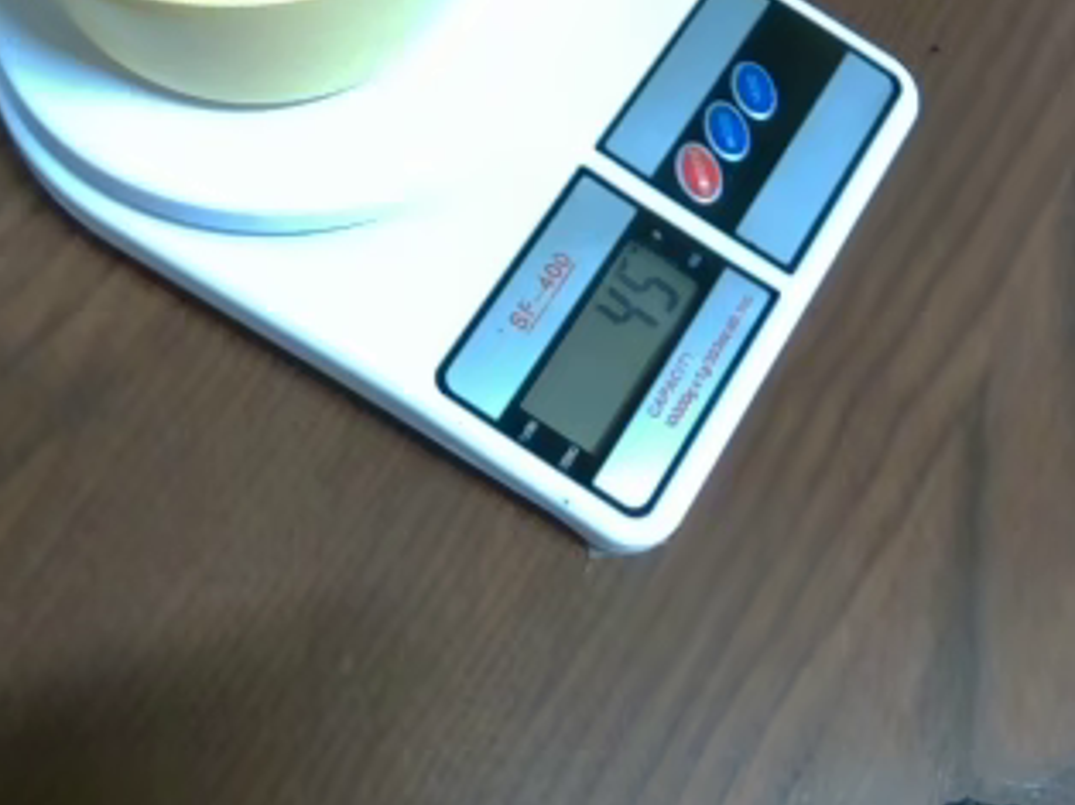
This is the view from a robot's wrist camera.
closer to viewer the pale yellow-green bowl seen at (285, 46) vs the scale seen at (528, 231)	pale yellow-green bowl
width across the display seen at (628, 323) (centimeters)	2
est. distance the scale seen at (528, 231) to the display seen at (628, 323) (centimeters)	3
